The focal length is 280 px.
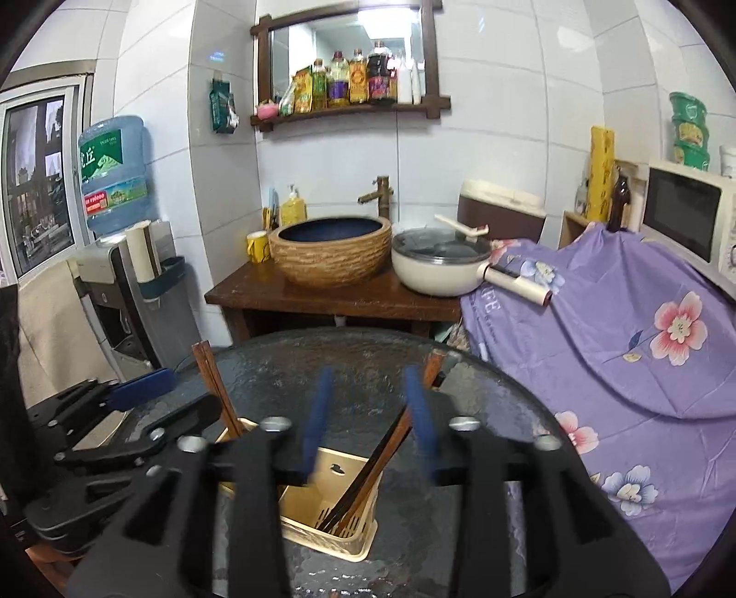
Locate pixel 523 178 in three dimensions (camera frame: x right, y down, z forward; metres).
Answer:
(0.611, -0.464, 0.920)

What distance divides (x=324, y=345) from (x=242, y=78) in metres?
1.107

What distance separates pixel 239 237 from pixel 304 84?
650 mm

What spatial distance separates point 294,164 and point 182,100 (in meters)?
0.553

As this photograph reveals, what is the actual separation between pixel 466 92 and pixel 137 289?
4.401 feet

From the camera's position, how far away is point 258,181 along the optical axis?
3.630 feet

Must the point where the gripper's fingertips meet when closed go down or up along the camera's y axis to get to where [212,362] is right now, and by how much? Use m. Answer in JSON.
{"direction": "down", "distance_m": 0.021}

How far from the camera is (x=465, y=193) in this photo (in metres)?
0.843

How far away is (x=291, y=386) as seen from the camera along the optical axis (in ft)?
1.589

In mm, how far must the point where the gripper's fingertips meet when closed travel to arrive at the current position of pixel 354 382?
383

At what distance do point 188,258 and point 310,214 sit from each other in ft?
1.749

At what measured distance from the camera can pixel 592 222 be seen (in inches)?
28.64

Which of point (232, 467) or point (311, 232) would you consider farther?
point (311, 232)

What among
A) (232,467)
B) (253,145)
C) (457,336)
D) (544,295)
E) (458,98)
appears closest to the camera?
(232,467)

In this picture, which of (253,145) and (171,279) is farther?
(253,145)

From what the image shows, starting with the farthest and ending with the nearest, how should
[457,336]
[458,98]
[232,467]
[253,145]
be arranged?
[253,145]
[458,98]
[457,336]
[232,467]

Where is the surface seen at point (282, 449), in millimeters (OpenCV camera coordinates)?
(-24, 44, 70)

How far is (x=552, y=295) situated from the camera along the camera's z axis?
0.572m

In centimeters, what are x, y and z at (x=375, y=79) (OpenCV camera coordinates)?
(2.6, -73.3, 74.8)

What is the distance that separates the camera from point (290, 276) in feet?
2.718

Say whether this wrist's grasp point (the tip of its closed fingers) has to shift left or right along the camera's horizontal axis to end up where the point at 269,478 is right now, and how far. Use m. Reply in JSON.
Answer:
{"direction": "left", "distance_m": 0.025}

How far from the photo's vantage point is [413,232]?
85.2 cm

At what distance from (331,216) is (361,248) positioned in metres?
0.354

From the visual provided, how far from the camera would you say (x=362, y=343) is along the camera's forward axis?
0.594 meters

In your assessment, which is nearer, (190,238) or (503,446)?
(503,446)

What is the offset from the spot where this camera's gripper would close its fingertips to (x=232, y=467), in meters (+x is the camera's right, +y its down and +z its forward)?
(-0.038, 0.010, -0.069)

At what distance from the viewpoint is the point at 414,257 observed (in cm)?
70.1
